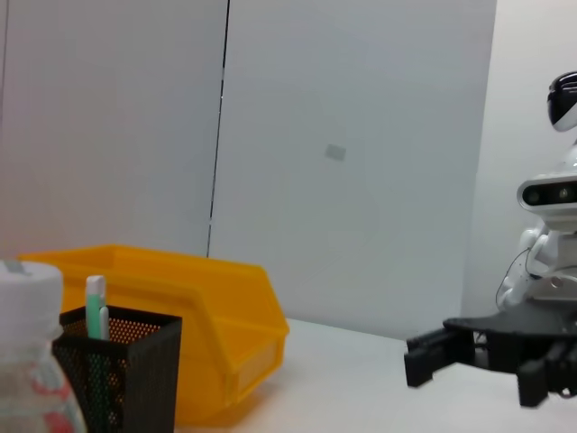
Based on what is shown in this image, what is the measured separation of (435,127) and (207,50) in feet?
1.170

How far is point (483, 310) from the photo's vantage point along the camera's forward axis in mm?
2356

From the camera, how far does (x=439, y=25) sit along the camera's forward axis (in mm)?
773

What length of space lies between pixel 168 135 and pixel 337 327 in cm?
37.5

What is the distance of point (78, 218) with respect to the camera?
2.057 ft

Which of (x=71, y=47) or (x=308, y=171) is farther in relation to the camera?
(x=308, y=171)

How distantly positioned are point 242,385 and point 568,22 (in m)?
2.304

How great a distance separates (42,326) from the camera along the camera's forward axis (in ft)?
0.504

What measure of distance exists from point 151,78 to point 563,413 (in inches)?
24.19

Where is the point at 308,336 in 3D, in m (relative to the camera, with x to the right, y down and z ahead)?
(0.036, 0.162, 0.752)

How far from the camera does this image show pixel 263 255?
86.8cm

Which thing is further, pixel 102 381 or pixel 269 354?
pixel 269 354

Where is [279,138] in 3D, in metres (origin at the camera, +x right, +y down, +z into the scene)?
(-0.005, -0.124, 0.852)

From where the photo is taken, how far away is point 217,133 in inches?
34.79

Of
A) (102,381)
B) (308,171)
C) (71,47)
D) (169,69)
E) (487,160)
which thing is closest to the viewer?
(102,381)

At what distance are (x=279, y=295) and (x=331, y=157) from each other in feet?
0.753

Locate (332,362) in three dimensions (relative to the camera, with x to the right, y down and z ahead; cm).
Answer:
(5.9, 17.1, 65.6)

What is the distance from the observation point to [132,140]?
2.276 ft

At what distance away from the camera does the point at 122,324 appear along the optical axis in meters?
0.388

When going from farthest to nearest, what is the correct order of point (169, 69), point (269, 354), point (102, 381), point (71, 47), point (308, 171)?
point (308, 171) > point (169, 69) > point (71, 47) > point (269, 354) > point (102, 381)

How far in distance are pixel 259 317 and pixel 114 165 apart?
10.65 inches

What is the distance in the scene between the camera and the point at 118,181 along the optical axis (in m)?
0.680
